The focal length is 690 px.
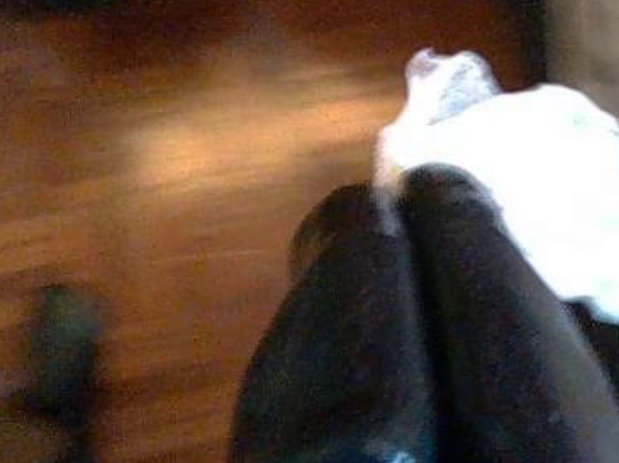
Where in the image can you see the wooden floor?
(182,150)

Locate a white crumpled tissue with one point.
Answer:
(570, 192)

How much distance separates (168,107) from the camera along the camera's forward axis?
758 mm

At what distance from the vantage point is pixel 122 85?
0.769m

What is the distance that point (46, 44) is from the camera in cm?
78.6

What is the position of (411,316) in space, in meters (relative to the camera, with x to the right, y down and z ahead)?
(0.009, 0.008, 0.062)

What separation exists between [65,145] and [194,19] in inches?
7.67

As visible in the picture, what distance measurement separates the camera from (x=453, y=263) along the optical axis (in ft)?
0.225

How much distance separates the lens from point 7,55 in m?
0.790

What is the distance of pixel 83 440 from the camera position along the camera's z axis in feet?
2.102

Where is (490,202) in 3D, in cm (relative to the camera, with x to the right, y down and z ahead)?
(2.2, -0.4, 8.3)

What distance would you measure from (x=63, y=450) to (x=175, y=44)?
1.373 feet

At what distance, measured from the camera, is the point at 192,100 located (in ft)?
2.479

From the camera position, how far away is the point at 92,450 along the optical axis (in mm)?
647
